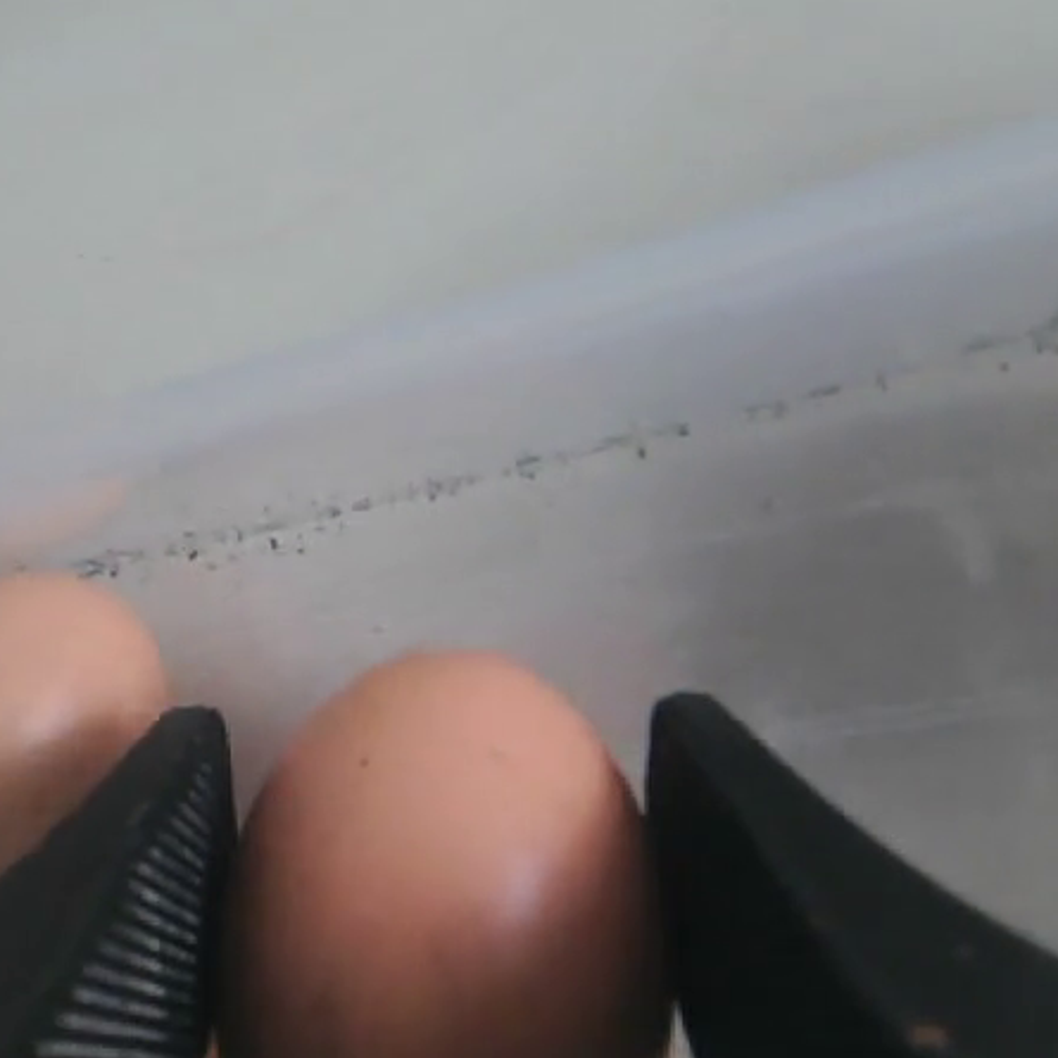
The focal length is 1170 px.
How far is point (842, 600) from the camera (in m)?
0.142
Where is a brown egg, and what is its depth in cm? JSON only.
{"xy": [443, 914], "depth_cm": 9.1}
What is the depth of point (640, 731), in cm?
14.8
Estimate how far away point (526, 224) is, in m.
0.155
